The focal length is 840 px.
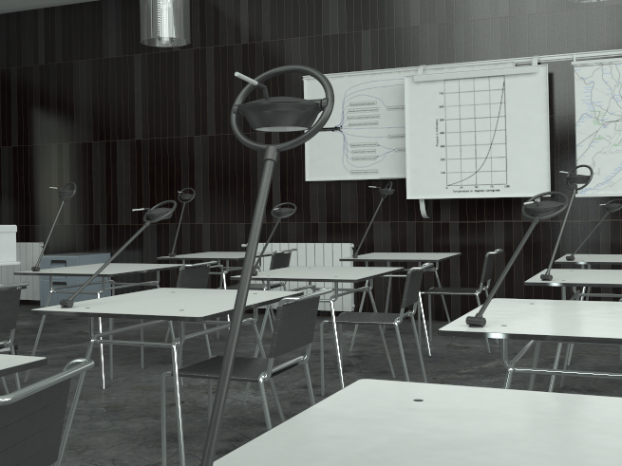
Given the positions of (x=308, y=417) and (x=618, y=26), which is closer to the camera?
(x=308, y=417)

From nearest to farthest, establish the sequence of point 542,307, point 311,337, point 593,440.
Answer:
1. point 593,440
2. point 542,307
3. point 311,337

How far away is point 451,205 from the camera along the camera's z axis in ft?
24.3

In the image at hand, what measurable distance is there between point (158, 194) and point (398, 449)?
7510mm

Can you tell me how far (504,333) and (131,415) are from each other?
240cm

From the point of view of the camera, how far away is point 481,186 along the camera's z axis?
23.2 feet

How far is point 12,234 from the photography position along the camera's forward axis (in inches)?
227

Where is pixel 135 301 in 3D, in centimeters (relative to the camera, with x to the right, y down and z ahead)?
(-68, 26, 323)

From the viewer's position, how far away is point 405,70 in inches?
295

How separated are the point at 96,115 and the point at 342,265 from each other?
3152mm

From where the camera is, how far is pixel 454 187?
23.5 feet

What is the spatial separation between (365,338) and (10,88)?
17.0ft

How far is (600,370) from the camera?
5195mm

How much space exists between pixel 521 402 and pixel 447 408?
0.46ft

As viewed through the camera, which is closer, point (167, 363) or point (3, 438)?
point (3, 438)

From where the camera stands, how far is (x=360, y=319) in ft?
14.9

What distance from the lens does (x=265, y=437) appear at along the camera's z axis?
1.28 meters

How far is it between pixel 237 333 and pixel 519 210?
6466 mm

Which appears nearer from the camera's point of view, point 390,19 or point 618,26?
point 618,26

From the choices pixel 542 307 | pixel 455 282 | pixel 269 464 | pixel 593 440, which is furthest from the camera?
pixel 455 282

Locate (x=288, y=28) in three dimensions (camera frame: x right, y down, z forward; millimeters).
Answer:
(-218, -1947, 7966)

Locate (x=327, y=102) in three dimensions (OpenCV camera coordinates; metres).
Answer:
(0.02, -0.17, 1.11)

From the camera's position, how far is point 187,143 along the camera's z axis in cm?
836
